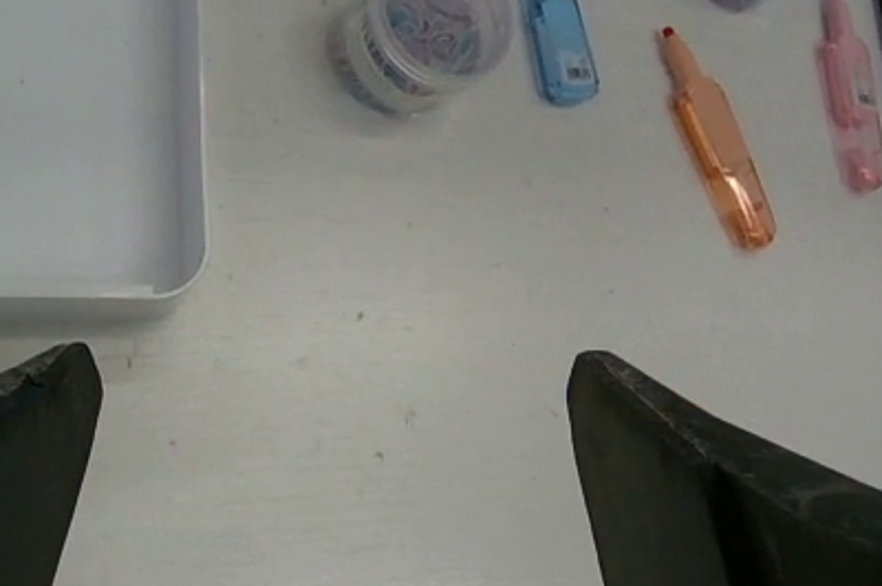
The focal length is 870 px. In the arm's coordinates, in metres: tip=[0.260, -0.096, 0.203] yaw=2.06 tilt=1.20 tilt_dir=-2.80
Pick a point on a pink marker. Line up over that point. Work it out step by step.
Pink marker: pixel (845, 58)
Where the gripper would land: (169, 449)
Error right in the image ≈ 0.337 m
Error up in the image ≈ 0.215 m
Image right, in the arm's axes = (cos(yaw), sin(yaw)) = (cos(2.06), sin(2.06)) = (-0.470, 0.883)
Image up, in the arm's axes = (-sin(yaw), cos(yaw)) = (-0.883, -0.470)
Move = error right × image right + error up × image up = 0.337 × (-0.470, 0.883) + 0.215 × (-0.883, -0.470) = (-0.348, 0.197) m
New position = tip + move = (0.260, -0.096) + (-0.348, 0.197) = (-0.088, 0.101) m
Distance to move = √((-0.348)² + 0.197²) = 0.400 m
Lined up already (within 0.02 m)? 0.400 ≥ 0.02, so no
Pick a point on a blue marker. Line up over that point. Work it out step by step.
Blue marker: pixel (565, 69)
Where the gripper would land: (169, 449)
Error right in the image ≈ 0.162 m
Error up in the image ≈ 0.174 m
Image right, in the arm's axes = (cos(yaw), sin(yaw)) = (cos(2.06), sin(2.06)) = (-0.470, 0.883)
Image up, in the arm's axes = (-sin(yaw), cos(yaw)) = (-0.883, -0.470)
Move = error right × image right + error up × image up = 0.162 × (-0.470, 0.883) + 0.174 × (-0.883, -0.470) = (-0.230, 0.061) m
New position = tip + move = (0.260, -0.096) + (-0.230, 0.061) = (0.030, -0.035) m
Distance to move = √((-0.230)² + 0.061²) = 0.238 m
Lined up already (within 0.02 m)? 0.238 ≥ 0.02, so no
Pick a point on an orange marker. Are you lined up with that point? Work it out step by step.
Orange marker: pixel (702, 109)
Where the gripper would land: (169, 449)
Error right in the image ≈ 0.239 m
Error up in the image ≈ 0.168 m
Image right, in the arm's axes = (cos(yaw), sin(yaw)) = (cos(2.06), sin(2.06)) = (-0.470, 0.883)
Image up, in the arm's axes = (-sin(yaw), cos(yaw)) = (-0.883, -0.470)
Move = error right × image right + error up × image up = 0.239 × (-0.470, 0.883) + 0.168 × (-0.883, -0.470) = (-0.261, 0.132) m
New position = tip + move = (0.260, -0.096) + (-0.261, 0.132) = (-0.001, 0.036) m
Distance to move = √((-0.261)² + 0.132²) = 0.292 m
Lined up (within 0.02 m)? 0.292 ≥ 0.02, so no
